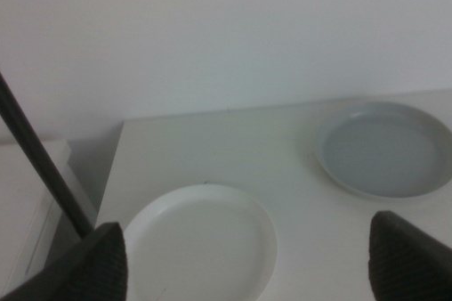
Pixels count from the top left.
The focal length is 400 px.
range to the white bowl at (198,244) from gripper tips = 38.1 centimeters
